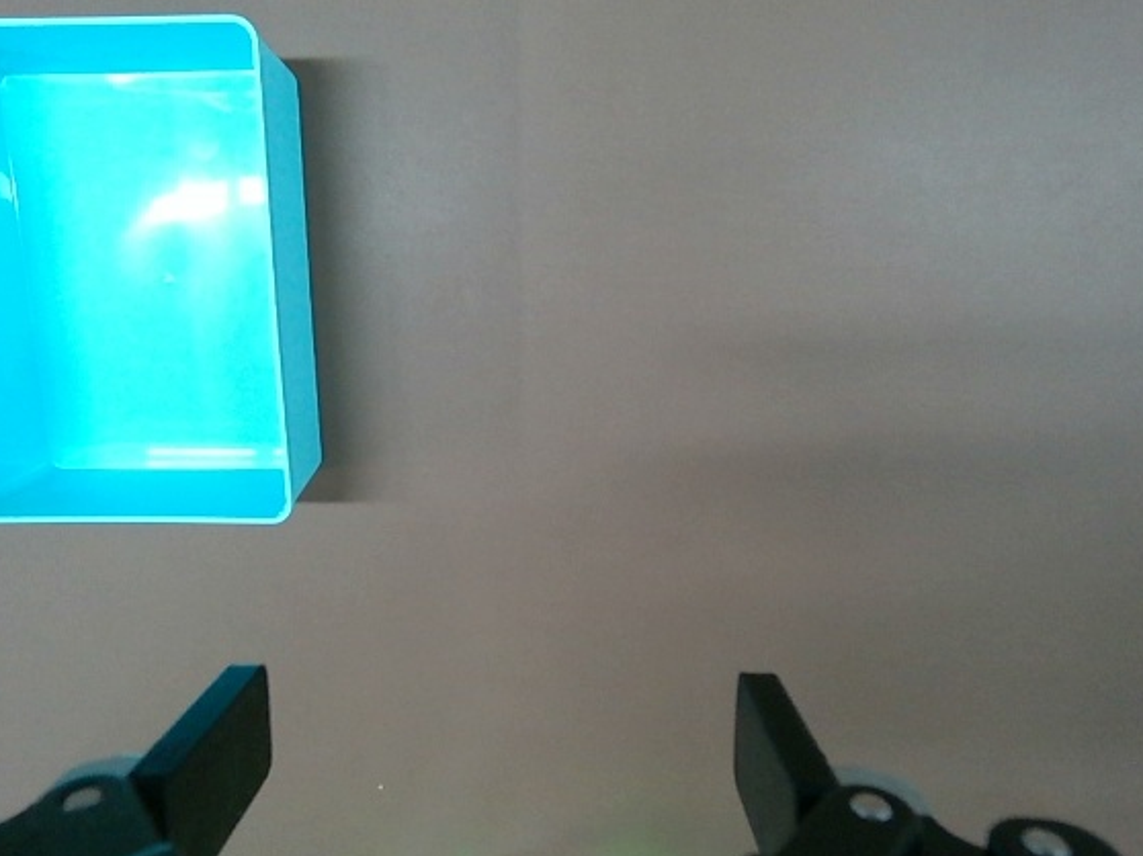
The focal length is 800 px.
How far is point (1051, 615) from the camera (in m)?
0.65
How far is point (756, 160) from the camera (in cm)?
58.0
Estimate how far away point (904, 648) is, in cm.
65.8
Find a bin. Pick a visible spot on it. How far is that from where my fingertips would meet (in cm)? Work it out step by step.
Where the fingertips would meet: at (503, 718), depth: about 16.4 cm
Bin: at (295, 289), depth: about 56.7 cm
Ahead = object depth - fingertip depth = 56.7 - 16.4 = 40.3 cm
Right of the fingertips: about -17.4 cm
Down from the fingertips: about -15.4 cm
Straight-line distance = sqrt(ahead^2 + right^2 + down^2) = sqrt(40.3^2 + (-17.4)^2 + (-15.4)^2) = 46.5 cm
